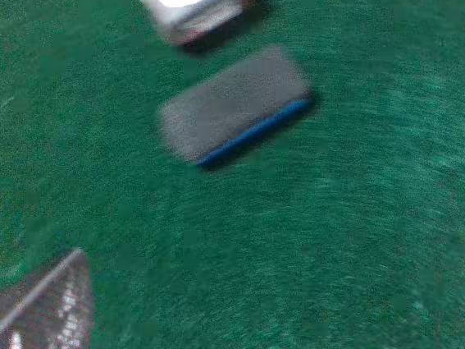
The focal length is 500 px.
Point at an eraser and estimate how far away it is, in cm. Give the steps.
Location: (219, 114)
Edges: (169, 143), (298, 69)
Size in the image = √((298 - 169)² + (143 - 69)²) = 149 px
Physical size ≈ 11.8 cm
Distance from the camera = focal length × physical size / size in the image = 500 × 11.8 / 149 = 39.6 cm
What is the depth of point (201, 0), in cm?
39.9
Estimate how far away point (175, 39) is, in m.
0.42
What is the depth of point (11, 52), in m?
0.42
